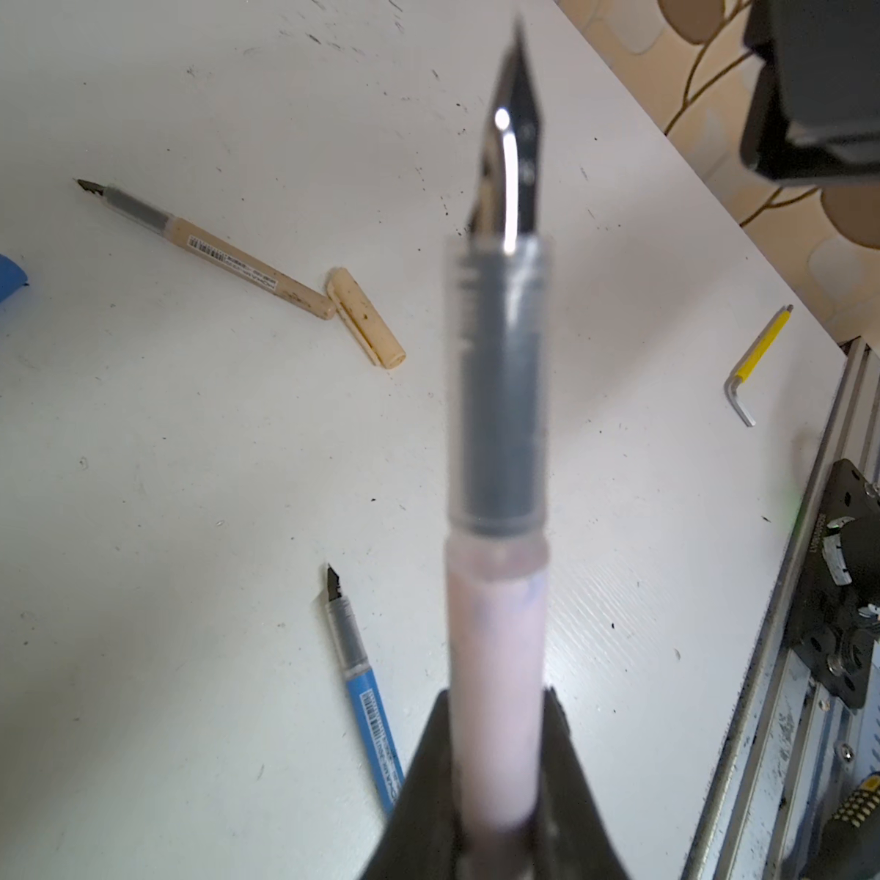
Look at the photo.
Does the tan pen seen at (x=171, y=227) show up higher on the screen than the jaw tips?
yes
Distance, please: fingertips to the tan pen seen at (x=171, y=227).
10.1 in
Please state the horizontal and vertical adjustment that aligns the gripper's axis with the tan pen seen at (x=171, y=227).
left 6.0 in, up 2.6 in
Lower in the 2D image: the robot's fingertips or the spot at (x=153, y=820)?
the spot at (x=153, y=820)
